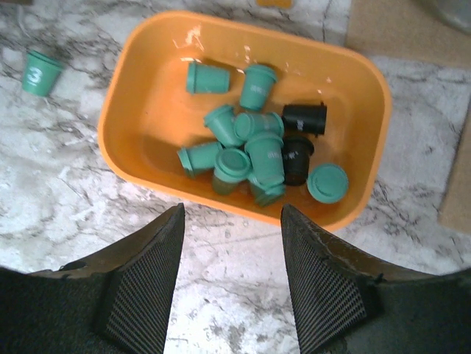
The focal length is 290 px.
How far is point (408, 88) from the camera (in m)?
0.31
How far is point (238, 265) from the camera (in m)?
0.30
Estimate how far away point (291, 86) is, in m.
0.31
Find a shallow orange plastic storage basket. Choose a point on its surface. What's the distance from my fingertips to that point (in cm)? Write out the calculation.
Where the fingertips would meet: pixel (226, 213), depth ≈ 14.9 cm
Shallow orange plastic storage basket: pixel (151, 118), depth ≈ 31.8 cm
Forward = object depth - fingertip depth = 31.8 - 14.9 = 16.9 cm
Right of the fingertips ≈ -8.9 cm
Down from the fingertips ≈ -8.4 cm
Straight-line distance = √(forward² + right² + down²) = √(16.9² + (-8.9)² + (-8.4)²) = 20.9 cm
